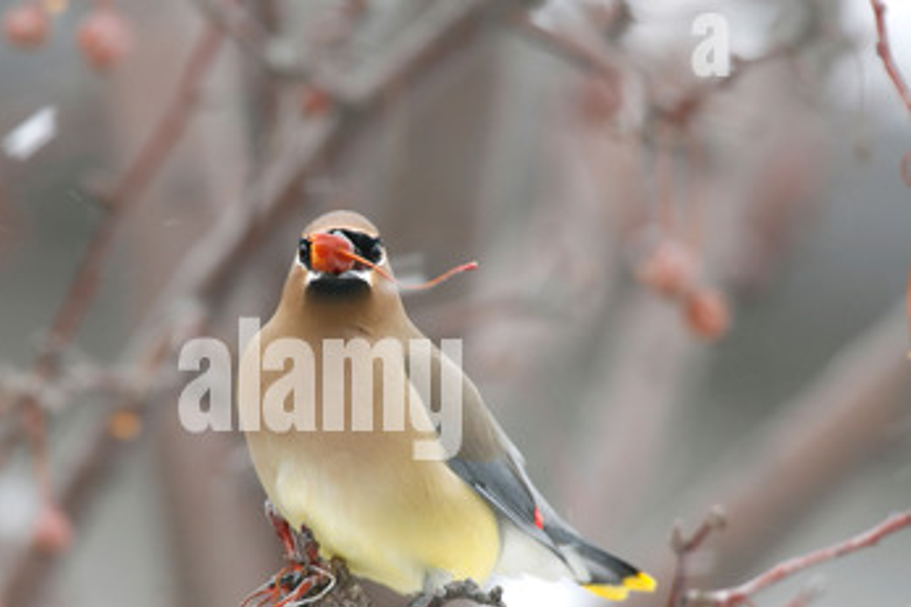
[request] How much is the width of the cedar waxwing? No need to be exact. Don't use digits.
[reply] fifty-six millimetres
